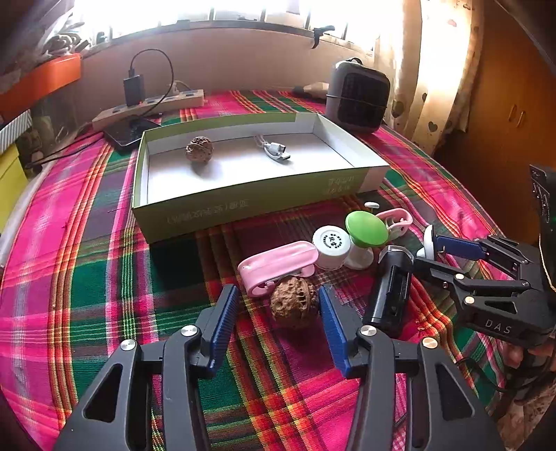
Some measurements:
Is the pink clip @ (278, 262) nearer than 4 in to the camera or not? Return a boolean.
False
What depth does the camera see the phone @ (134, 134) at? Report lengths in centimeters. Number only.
24.2
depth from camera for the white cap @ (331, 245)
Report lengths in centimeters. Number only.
14.0
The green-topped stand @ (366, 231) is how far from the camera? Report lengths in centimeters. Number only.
13.7
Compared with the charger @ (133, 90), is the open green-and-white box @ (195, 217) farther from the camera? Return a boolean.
False
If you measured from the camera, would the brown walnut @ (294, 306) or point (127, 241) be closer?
brown walnut @ (294, 306)
